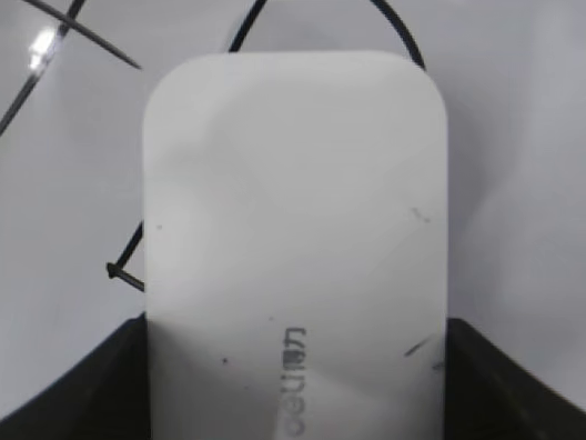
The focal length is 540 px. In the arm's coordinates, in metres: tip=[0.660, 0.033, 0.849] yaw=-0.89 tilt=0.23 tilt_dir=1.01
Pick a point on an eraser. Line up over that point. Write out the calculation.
Eraser: pixel (296, 238)
Where the gripper would land: (292, 354)
Offset right in the picture ≈ 0.001 m
Offset up in the picture ≈ 0.029 m
Picture right, in the arm's axes = (cos(yaw), sin(yaw)) = (cos(-0.89), sin(-0.89)) = (0.629, -0.777)
Picture up, in the arm's axes = (-sin(yaw), cos(yaw)) = (0.777, 0.629)
Move = offset right * picture right + offset up * picture up = 0.001 * (0.629, -0.777) + 0.029 * (0.777, 0.629) = (0.023, 0.017) m
Target = tip + move = (0.660, 0.033) + (0.023, 0.017) = (0.683, 0.050) m
Distance to move = sqrt(0.023^2 + 0.017^2) = 0.029 m
Lined up before the move (within 0.02 m)? 0.029 >= 0.02, so no
